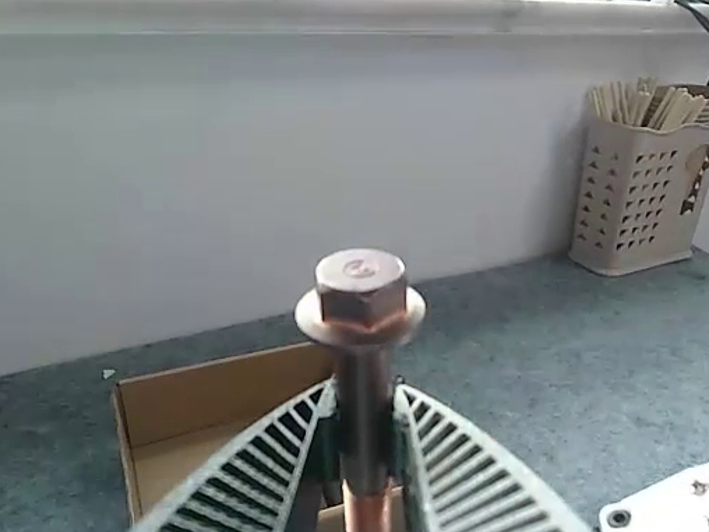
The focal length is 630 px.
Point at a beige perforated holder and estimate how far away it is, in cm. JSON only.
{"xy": [645, 178], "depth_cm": 63.7}
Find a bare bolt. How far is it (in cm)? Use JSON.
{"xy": [360, 282], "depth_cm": 9.8}
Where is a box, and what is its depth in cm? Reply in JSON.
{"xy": [177, 415], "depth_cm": 41.0}
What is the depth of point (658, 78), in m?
0.694
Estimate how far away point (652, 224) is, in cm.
67.6
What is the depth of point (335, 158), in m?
0.537
